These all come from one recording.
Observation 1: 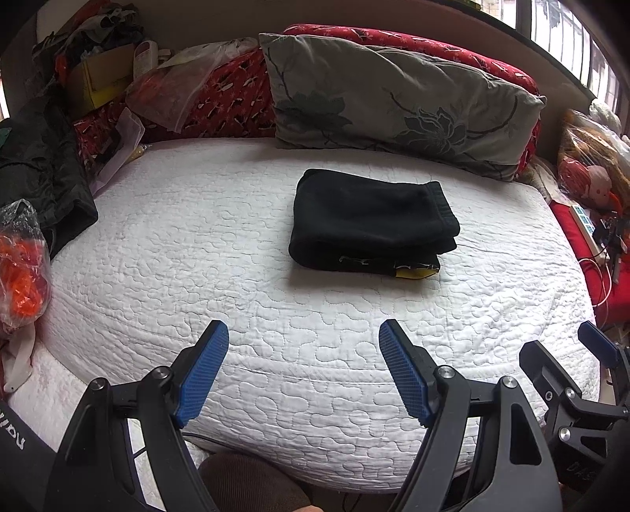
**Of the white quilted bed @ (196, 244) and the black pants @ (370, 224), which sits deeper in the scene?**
the white quilted bed

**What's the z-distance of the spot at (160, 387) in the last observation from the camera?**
6cm

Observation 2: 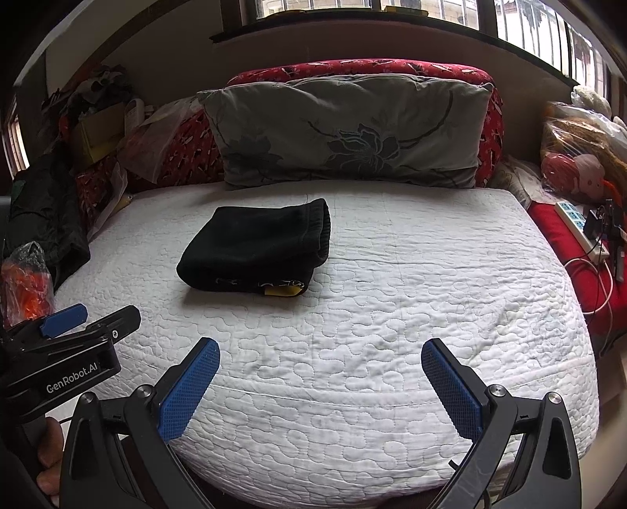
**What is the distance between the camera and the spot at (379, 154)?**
47cm

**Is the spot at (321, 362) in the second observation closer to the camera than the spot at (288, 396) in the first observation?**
no

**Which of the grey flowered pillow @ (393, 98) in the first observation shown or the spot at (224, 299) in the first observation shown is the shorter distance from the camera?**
the spot at (224, 299) in the first observation shown

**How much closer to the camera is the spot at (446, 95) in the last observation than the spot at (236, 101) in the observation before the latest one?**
17cm

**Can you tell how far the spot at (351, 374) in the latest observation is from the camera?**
23cm

